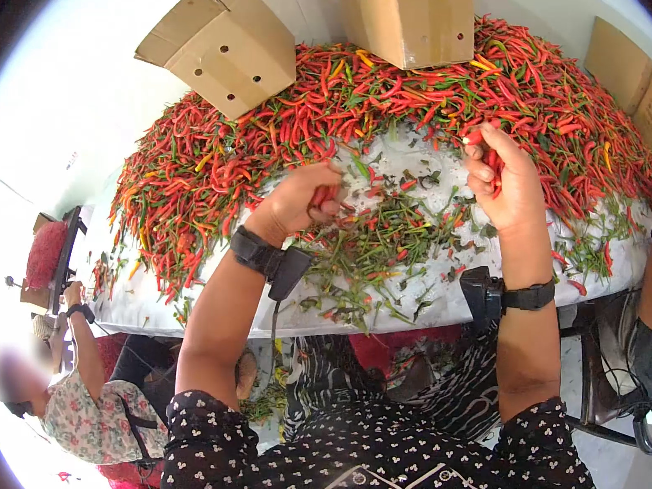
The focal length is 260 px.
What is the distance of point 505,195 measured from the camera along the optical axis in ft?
0.617

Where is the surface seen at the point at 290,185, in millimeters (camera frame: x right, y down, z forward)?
(-40, -65, 276)

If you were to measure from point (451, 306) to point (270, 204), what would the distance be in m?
0.253

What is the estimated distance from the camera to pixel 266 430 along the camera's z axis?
91.4 cm

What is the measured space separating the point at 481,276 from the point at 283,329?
254 mm

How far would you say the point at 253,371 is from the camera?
3.341ft

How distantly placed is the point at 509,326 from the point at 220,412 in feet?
1.023

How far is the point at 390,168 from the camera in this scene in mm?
397

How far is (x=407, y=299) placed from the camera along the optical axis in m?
0.312

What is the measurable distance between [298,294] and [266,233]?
0.107 metres

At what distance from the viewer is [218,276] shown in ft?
0.884

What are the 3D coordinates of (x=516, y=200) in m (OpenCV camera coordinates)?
(0.167, -0.042, 0.179)

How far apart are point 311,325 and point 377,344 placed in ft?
1.998

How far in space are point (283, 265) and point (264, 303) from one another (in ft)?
0.276

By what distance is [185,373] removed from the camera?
22.3cm

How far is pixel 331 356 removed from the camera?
505 mm

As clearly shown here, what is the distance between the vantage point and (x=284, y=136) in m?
0.455

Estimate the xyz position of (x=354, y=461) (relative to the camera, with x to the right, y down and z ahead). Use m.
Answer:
(0.023, 0.206, 0.179)
